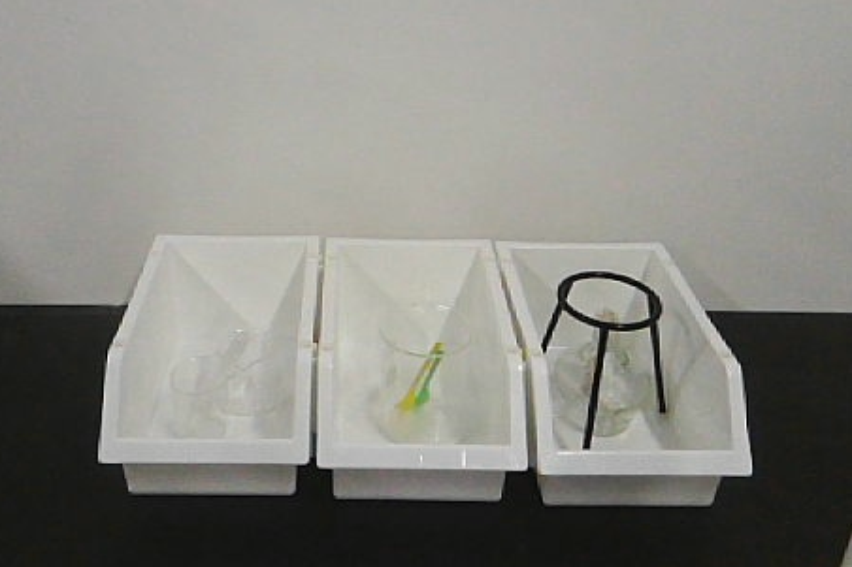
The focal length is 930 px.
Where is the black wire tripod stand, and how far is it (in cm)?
(579, 277), 85.2 cm
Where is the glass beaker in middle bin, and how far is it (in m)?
(425, 347), 0.880 m
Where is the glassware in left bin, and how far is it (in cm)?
(208, 398), 80.4 cm
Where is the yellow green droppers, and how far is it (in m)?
(419, 390), 0.787 m
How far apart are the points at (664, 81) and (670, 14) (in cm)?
6.3
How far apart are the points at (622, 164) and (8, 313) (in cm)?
64.1
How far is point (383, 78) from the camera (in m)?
0.861
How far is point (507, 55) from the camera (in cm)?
85.1
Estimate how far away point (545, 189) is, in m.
0.899
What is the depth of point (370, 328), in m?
0.890
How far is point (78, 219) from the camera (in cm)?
92.5
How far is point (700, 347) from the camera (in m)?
0.742
